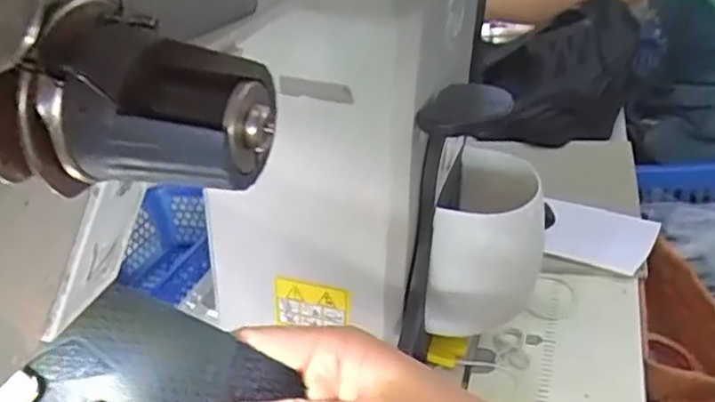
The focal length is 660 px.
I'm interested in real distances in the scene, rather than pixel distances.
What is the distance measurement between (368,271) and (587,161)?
21.55 inches

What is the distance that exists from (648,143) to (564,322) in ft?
3.245

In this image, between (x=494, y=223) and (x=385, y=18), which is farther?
(x=494, y=223)

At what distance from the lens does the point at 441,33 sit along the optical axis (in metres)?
0.377

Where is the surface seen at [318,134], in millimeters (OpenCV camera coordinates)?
(-21, -35, 348)

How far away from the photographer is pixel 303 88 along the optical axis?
1.108ft

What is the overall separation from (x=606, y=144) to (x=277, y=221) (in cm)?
57.9

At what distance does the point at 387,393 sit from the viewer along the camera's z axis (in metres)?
0.220

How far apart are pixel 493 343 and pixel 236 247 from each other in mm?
207

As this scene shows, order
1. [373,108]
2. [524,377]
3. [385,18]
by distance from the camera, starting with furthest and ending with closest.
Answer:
[524,377], [373,108], [385,18]

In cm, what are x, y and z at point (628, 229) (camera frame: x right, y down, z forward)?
(24.5, 2.6, 59.5)

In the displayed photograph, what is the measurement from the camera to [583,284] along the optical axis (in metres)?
0.544

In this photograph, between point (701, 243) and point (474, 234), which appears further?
point (701, 243)

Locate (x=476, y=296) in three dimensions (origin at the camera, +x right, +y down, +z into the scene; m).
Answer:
(0.075, 0.061, 0.416)

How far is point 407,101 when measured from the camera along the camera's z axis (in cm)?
31.9

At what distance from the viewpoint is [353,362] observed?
0.234 meters

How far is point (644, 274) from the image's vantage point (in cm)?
55.4

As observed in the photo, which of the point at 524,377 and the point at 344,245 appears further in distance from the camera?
the point at 524,377

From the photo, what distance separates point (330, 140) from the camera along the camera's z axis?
34.8cm

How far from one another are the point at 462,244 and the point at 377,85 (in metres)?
0.131

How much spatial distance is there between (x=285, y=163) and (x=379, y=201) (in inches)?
2.16

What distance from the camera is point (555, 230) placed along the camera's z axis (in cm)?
56.1

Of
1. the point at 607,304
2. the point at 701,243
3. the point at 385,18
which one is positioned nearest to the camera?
the point at 385,18
